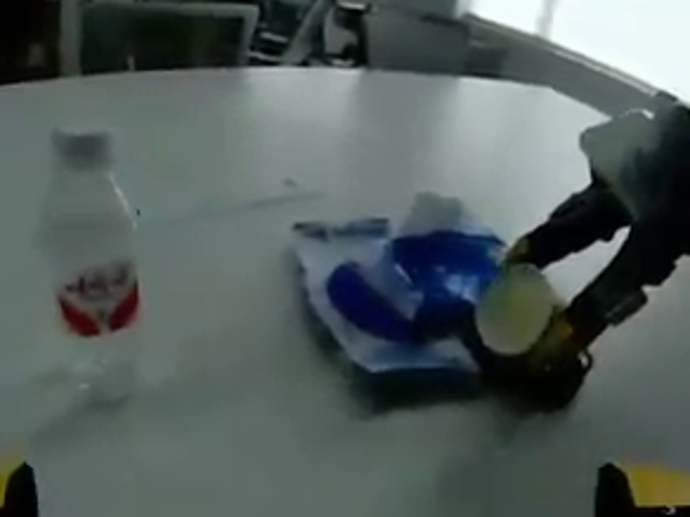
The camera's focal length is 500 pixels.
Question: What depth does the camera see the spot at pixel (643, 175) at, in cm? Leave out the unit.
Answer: 27.5

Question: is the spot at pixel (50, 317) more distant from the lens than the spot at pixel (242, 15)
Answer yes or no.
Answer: No.

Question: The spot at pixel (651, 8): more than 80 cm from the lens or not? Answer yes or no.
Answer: Yes.

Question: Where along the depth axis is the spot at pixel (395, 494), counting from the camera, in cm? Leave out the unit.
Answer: 26.8

